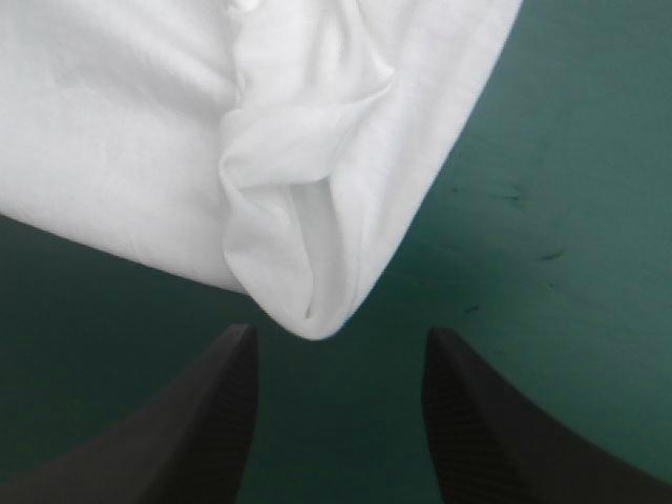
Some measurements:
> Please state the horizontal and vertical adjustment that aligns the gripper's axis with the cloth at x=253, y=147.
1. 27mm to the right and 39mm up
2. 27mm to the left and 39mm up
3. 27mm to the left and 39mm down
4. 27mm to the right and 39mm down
2
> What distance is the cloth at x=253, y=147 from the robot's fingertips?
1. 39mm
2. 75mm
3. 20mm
2
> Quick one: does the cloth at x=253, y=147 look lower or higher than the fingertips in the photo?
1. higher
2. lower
1
